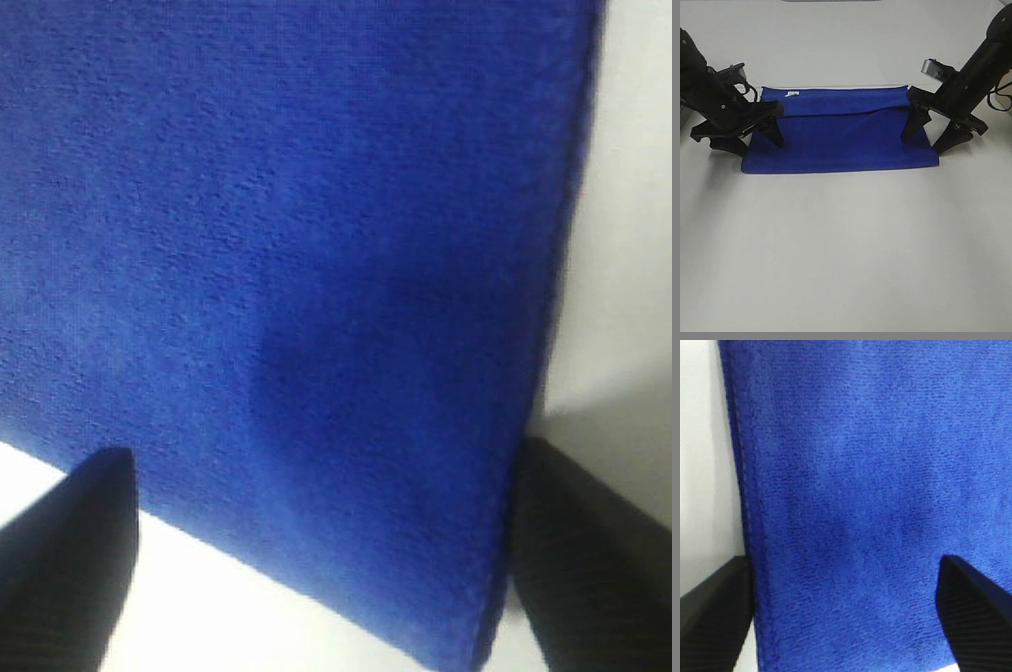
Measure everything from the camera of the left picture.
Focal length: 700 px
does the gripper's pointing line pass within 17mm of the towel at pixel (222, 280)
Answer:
nope
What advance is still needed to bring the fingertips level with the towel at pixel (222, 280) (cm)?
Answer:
The towel at pixel (222, 280) is 2.3cm ahead.
